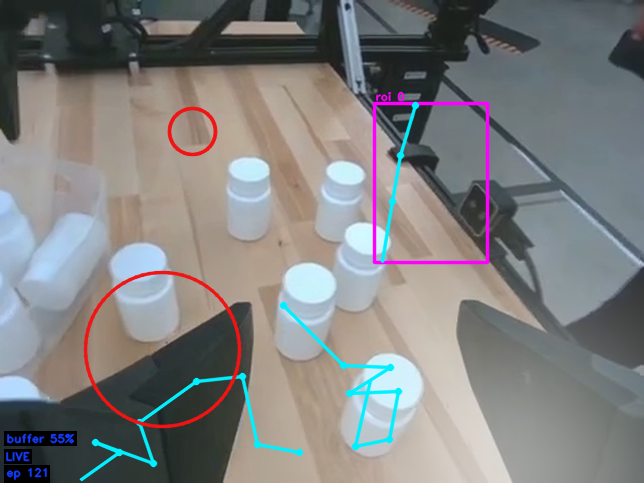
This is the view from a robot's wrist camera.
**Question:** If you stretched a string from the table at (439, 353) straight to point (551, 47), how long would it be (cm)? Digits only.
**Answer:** 422.0

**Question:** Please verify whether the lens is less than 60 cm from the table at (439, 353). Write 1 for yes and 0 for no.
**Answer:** 1

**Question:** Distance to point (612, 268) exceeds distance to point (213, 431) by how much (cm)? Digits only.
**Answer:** 170.7

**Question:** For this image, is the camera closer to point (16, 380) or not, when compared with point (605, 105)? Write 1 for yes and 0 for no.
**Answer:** 1

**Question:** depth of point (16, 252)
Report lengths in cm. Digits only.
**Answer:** 31.6

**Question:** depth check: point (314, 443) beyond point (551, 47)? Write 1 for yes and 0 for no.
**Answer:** 0

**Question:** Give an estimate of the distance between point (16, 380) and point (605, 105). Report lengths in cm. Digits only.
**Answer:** 361.4

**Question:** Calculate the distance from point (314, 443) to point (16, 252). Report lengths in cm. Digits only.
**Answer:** 25.5

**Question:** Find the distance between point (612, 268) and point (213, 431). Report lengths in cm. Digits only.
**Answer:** 210.0

